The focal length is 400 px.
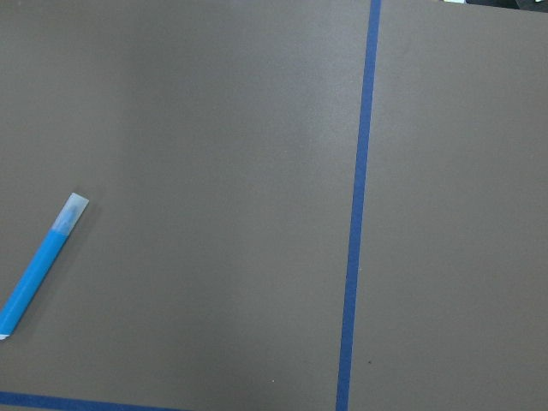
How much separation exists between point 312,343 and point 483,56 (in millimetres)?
315

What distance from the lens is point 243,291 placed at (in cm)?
34.1

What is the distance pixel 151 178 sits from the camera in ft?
1.162

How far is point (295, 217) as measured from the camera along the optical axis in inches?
13.87

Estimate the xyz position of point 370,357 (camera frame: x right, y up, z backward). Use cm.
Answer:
(8.2, -13.1, -33.6)

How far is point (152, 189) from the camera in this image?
353 millimetres

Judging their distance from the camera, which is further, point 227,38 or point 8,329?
point 227,38

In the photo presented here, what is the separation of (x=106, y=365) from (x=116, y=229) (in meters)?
0.113

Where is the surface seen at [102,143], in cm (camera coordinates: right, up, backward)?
(-15.6, 5.5, -35.8)

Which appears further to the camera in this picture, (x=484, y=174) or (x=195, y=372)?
(x=484, y=174)

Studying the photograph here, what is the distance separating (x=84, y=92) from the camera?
0.364 metres

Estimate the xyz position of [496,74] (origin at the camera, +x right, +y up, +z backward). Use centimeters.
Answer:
(21.3, 12.5, -37.8)

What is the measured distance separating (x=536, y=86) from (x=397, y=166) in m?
0.160

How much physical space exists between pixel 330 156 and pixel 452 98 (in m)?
0.130

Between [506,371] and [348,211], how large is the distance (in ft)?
0.627

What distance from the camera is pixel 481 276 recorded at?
349mm

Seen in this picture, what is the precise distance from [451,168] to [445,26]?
0.142 metres

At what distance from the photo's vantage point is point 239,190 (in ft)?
1.163

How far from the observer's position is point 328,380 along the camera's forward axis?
1.092 feet

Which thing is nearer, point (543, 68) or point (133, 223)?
point (133, 223)

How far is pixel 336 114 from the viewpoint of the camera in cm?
36.8
